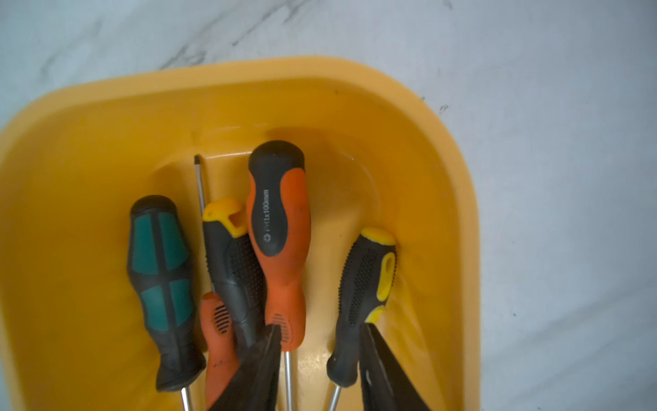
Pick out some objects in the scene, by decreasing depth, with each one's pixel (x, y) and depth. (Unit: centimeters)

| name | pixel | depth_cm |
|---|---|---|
| orange screwdriver | [216, 324] | 12.6 |
| black yellow screwdriver | [159, 267] | 11.5 |
| black yellow screwdriver | [235, 271] | 11.4 |
| black yellow screwdriver | [367, 279] | 11.0 |
| orange screwdriver | [279, 219] | 10.2 |
| yellow plastic bin | [74, 163] | 9.1 |

